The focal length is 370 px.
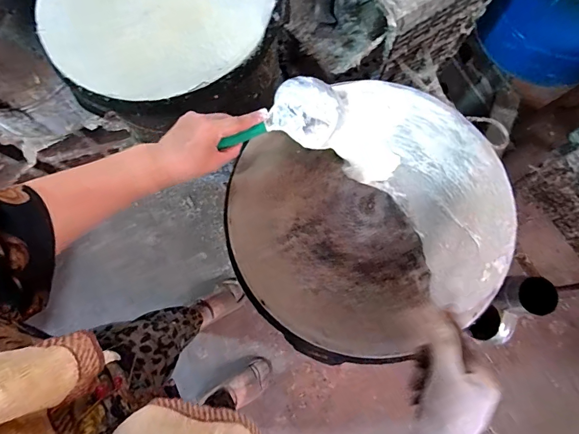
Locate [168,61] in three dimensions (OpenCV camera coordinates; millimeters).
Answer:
(-194, -248, 595)

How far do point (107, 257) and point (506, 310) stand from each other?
1321 mm

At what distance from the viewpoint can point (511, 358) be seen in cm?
128.9

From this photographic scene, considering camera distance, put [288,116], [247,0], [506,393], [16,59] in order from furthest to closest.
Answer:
[506,393] → [16,59] → [247,0] → [288,116]

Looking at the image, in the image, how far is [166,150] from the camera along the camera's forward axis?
460mm

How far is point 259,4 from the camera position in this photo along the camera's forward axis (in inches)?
23.24

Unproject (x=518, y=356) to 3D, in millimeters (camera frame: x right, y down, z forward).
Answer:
(791, 480, 1281)

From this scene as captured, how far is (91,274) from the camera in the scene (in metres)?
1.379

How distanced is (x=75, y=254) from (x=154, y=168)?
3.823 ft

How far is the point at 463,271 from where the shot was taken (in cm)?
48.5

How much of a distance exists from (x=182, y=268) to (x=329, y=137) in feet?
3.451

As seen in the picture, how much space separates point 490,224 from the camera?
0.493m

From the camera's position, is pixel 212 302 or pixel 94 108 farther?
pixel 212 302

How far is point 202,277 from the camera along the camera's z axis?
1.385 meters

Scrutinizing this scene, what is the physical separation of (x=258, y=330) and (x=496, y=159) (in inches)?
41.71

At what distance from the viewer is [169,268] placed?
4.603 ft

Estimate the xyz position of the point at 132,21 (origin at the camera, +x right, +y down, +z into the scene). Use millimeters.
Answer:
(-260, -323, 612)

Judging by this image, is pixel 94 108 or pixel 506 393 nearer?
pixel 94 108

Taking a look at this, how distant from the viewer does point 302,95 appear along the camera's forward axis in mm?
496

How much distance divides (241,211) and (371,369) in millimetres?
999

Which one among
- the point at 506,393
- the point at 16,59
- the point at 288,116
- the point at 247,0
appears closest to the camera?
the point at 288,116

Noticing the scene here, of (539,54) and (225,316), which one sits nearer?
(539,54)

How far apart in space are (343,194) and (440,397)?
0.878ft
